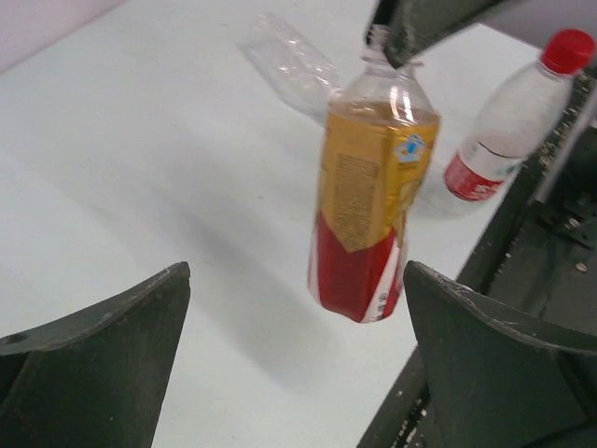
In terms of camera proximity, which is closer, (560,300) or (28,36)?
(560,300)

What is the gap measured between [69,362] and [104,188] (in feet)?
1.45

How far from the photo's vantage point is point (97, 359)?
0.08 metres

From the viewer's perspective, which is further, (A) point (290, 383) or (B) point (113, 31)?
(B) point (113, 31)

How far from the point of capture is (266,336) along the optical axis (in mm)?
382

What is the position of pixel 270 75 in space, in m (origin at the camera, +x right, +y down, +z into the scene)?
(-0.049, -0.233, 0.558)

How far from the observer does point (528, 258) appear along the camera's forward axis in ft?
1.41

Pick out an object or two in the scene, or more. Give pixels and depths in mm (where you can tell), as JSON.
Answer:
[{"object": "red-capped bottle", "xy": [503, 139], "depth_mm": 333}, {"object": "plain clear bottle", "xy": [294, 61]}]

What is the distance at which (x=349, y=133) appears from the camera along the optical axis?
190 mm

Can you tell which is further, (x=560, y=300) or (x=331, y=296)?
(x=560, y=300)

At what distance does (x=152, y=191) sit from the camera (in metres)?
0.46

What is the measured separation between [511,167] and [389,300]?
0.22 m

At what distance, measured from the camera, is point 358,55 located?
585 millimetres

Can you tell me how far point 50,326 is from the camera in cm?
8.6

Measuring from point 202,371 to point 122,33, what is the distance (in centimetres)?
55.3

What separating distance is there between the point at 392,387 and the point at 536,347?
0.33 meters

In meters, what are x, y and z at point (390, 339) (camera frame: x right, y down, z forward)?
(0.094, 0.119, 0.386)

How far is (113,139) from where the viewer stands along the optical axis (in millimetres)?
493
